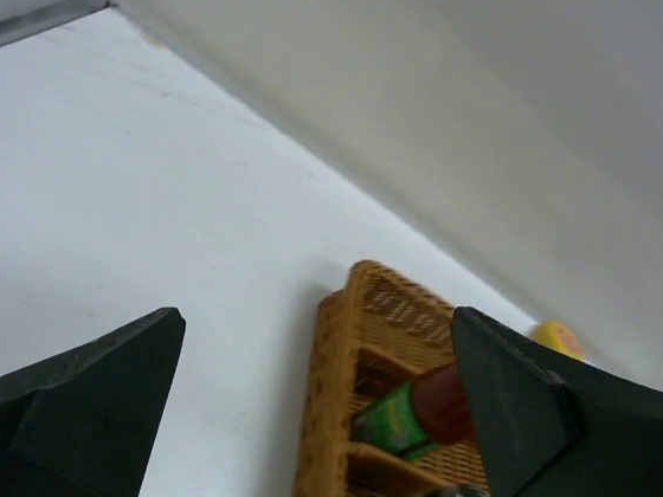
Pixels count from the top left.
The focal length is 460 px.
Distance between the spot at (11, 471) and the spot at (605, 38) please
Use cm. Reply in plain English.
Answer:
A straight line from the spot at (11, 471) to the spot at (605, 38) would be 60.2 centimetres long.
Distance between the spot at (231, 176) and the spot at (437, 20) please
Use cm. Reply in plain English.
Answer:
A straight line from the spot at (231, 176) to the spot at (437, 20) would be 28.7 centimetres long.
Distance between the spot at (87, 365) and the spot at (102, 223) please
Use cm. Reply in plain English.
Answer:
A straight line from the spot at (87, 365) to the spot at (102, 223) would be 30.9 centimetres long.
